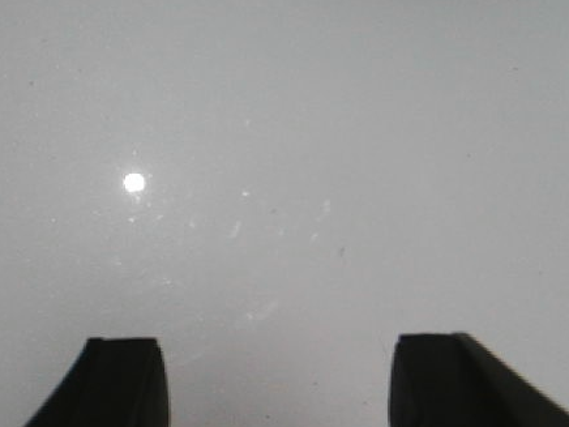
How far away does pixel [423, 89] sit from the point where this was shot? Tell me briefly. Estimated at 41.8 cm.
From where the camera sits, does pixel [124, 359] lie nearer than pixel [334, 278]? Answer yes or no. Yes
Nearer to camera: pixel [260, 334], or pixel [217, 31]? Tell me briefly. Pixel [260, 334] is closest.
